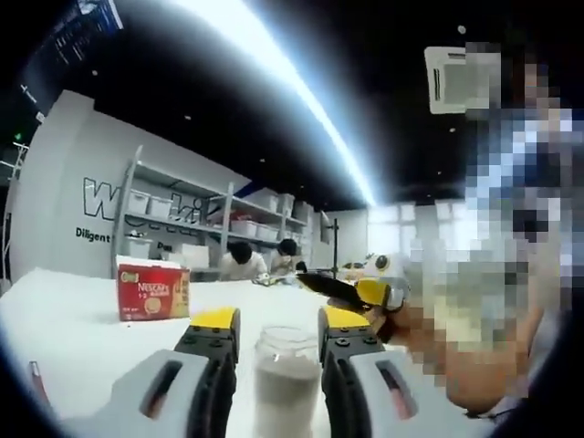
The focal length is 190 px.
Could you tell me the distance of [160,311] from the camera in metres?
0.433

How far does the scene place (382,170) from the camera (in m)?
3.292

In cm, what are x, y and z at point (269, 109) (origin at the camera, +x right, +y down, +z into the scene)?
(-18.6, -135.8, 207.5)

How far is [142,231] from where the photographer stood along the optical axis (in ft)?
6.836

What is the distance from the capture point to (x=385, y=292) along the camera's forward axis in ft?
0.542

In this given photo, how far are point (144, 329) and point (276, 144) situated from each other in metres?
2.894

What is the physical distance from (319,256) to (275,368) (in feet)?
17.316

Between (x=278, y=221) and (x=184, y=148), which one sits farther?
(x=278, y=221)

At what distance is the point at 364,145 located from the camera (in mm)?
2637

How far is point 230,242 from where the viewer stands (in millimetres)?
3318

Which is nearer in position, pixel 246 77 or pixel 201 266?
pixel 246 77

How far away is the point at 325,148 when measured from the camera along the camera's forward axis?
2883mm

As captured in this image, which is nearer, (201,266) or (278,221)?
(201,266)

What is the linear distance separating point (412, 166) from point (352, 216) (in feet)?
9.316

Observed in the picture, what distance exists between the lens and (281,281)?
146.6cm

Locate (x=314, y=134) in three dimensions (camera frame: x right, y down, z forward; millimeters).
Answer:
(425, -1233, 2568)

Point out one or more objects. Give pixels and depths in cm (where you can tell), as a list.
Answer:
- red Nescafe box (152, 292): 42.5 cm
- glass cup (286, 372)
- white table (82, 342)

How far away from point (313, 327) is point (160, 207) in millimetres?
2079
